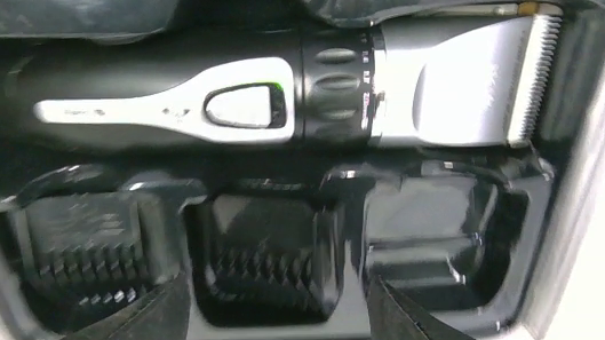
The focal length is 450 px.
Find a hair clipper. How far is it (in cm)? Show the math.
Position in the image: (261, 95)
Endpoints: (259, 33), (261, 147)
Size in pixels = √((261 − 259)² + (147 − 33)²) = 114 px
Physical size ≈ 3.1 cm
Depth = focal length × physical size ÷ size in pixels = 450 × 3.1 ÷ 114 = 12.2 cm
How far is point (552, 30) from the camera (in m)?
0.131
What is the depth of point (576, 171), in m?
0.139
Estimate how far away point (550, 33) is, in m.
0.132
